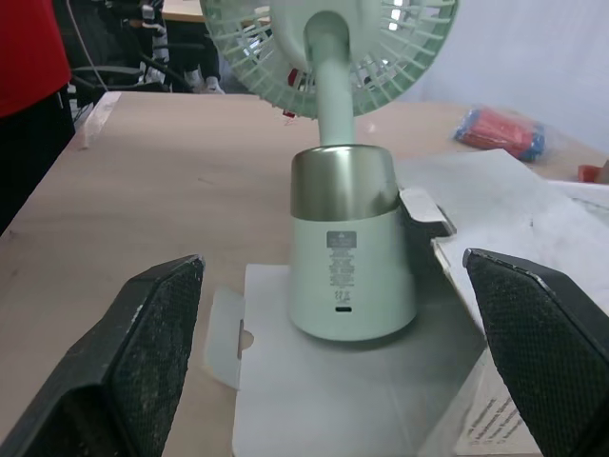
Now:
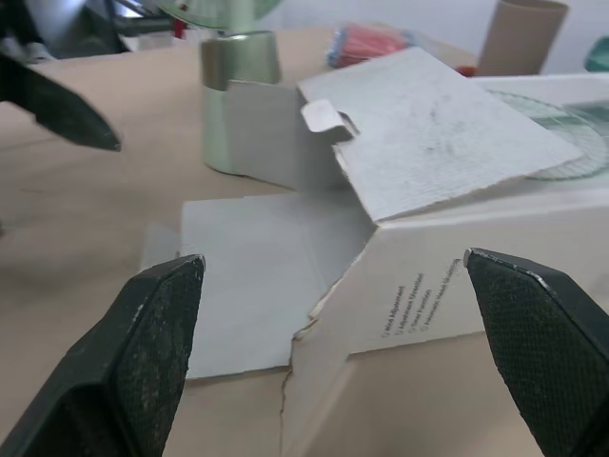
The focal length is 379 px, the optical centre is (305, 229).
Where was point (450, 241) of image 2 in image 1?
hidden
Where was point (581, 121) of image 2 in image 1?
out of view
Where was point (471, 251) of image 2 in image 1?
on the gripper
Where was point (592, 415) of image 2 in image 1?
on the gripper
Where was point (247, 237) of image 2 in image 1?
hidden
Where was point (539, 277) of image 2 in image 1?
on the gripper
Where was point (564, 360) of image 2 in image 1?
on the gripper
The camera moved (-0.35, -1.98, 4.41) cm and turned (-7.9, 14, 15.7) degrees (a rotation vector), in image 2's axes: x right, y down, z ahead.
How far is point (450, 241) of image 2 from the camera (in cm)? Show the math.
Same point in image 1: hidden, so can't triangulate
Estimated depth ~ 13.8 cm
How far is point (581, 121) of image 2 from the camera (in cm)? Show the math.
Same point in image 1: out of view, so can't triangulate
Estimated depth ~ 20.9 cm
